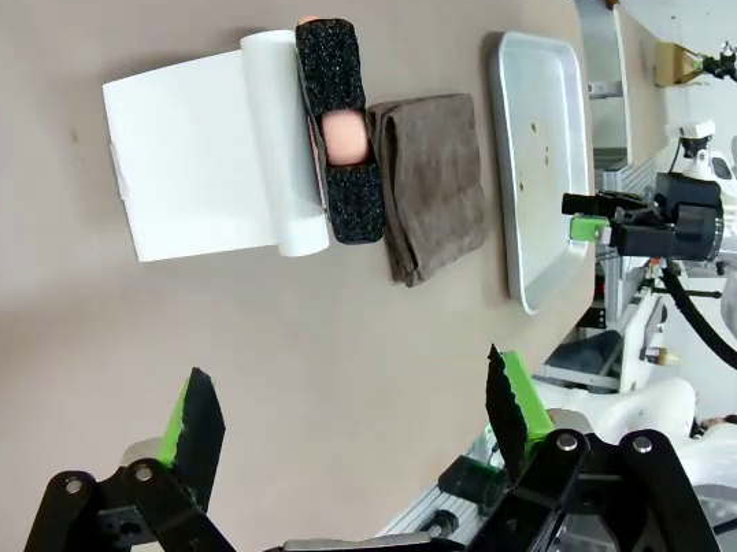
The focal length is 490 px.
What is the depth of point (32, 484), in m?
0.22
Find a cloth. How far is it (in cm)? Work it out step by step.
Location: (426, 147)
Opposite edges: (418, 99), (442, 266)
Size in the image = sqrt((442 - 418)^2 + (266 - 99)^2) = 169 px
Real size ≈ 16.2 cm
Distance from the camera = focal length * real size / size in the image = 490 * 16.2 / 169 = 47.0 cm
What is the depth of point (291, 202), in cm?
23.3
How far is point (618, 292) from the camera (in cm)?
187.1
